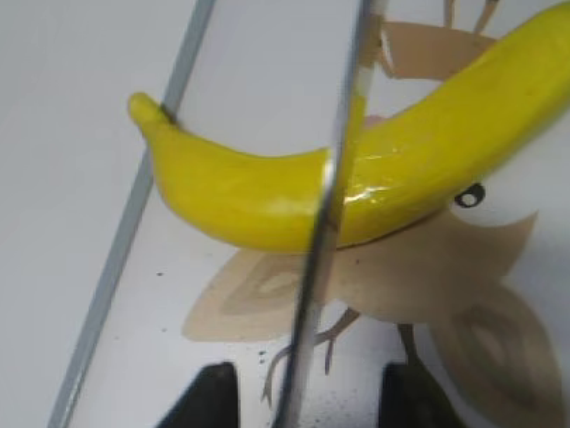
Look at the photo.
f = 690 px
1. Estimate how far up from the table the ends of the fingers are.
13.4 centimetres.
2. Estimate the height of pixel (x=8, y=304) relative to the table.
0.0 centimetres.
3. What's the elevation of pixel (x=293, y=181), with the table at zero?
3.9 centimetres.
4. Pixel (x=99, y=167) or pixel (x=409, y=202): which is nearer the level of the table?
Pixel (x=99, y=167).
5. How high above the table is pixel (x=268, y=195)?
3.9 centimetres.
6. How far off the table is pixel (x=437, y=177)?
3.5 centimetres.
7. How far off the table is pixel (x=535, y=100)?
3.4 centimetres.
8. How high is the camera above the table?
25.7 centimetres.
